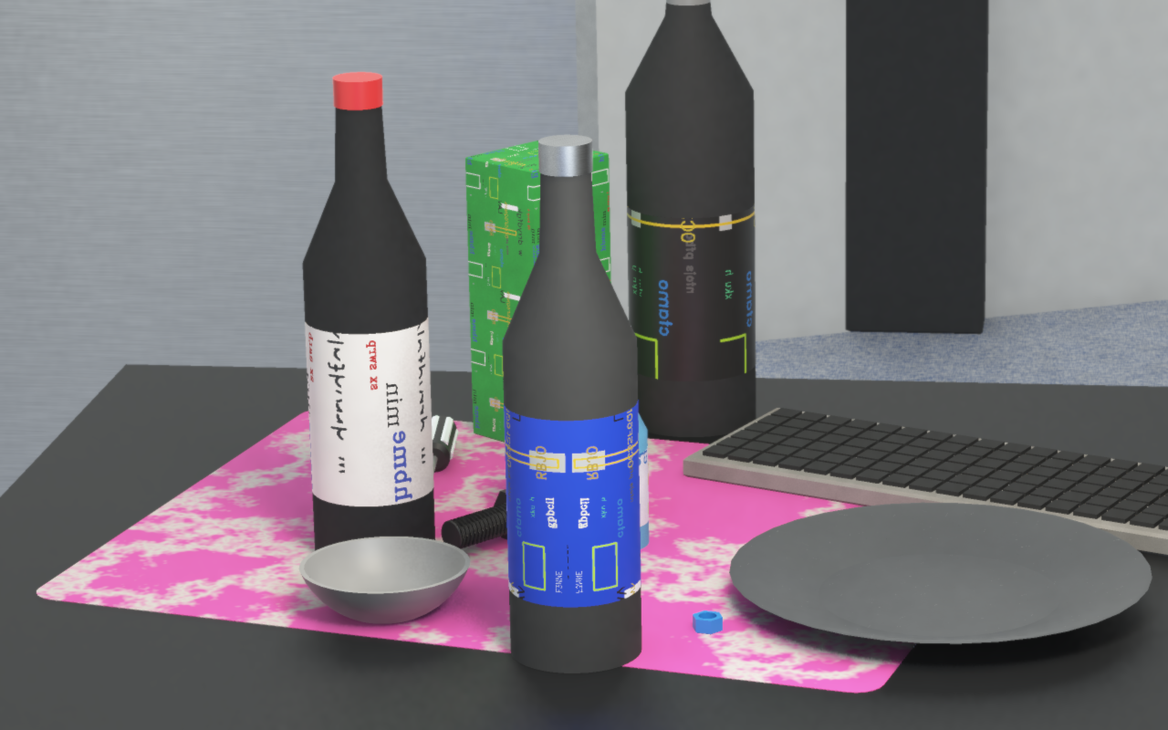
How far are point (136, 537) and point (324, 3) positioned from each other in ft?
6.266

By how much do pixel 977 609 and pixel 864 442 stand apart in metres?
0.293

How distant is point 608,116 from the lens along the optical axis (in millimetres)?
5272

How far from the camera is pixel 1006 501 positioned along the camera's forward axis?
7.392 feet

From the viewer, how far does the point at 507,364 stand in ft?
6.553

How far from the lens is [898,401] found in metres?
2.524

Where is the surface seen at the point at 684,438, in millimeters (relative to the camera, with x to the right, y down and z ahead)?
(69, 50, 2449)

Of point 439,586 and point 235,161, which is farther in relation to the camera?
point 235,161

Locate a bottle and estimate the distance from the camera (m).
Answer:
[571,441], 1.986 m

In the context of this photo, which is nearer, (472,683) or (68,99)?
(472,683)

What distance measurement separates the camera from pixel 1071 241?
5545mm

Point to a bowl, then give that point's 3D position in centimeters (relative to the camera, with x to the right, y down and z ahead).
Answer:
(385, 577), at (-12.0, 12.9, 216.1)

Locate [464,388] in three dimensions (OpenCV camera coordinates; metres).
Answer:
(-0.086, 0.017, 2.576)

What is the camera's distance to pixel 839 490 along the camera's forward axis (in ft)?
7.559

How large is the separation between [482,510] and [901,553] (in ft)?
0.861

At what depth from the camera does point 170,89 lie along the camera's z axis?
13.647 feet

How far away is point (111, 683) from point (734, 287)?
59.7cm

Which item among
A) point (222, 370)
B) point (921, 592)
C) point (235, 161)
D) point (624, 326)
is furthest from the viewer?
point (235, 161)

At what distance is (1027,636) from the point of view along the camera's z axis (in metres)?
2.011
